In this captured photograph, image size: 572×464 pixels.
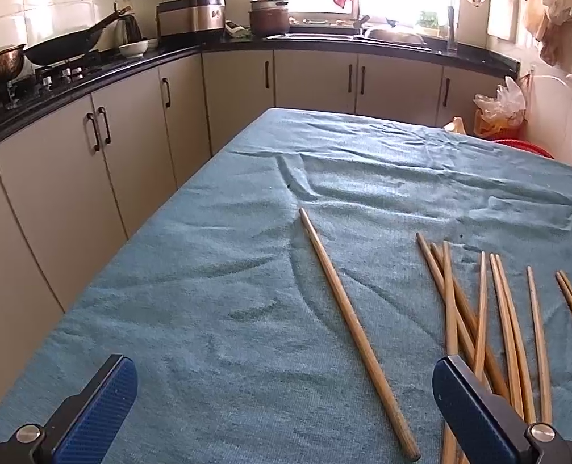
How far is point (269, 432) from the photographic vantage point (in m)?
0.17

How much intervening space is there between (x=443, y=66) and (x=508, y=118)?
1.207 feet

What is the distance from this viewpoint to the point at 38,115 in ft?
2.33

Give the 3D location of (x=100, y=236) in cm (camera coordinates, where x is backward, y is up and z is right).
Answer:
(-105.1, -0.8, -61.7)

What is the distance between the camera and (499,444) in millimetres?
60

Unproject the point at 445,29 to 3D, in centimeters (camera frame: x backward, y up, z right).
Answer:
(-157.0, 114.9, 88.0)

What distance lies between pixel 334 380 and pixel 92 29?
128.5 centimetres

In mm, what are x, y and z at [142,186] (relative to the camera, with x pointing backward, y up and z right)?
(-1250, 181, -547)

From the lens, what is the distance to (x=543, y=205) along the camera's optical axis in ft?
1.22

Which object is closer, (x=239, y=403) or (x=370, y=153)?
(x=239, y=403)

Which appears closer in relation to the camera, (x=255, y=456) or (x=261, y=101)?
(x=255, y=456)

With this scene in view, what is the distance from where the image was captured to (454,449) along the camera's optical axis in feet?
0.49

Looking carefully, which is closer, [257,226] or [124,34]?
[257,226]

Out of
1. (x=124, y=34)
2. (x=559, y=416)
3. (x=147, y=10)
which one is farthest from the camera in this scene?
(x=147, y=10)

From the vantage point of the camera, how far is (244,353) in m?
0.21

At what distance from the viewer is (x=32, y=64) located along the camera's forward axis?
96.7cm

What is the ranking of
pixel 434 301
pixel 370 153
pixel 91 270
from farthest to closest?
pixel 91 270, pixel 370 153, pixel 434 301

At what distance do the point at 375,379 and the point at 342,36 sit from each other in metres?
1.72

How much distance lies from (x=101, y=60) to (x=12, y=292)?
41.98 inches

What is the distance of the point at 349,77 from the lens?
139.9cm

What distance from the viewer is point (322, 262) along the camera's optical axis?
275 mm

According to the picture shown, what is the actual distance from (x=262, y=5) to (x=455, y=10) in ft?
3.45

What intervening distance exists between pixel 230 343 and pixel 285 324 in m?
0.04
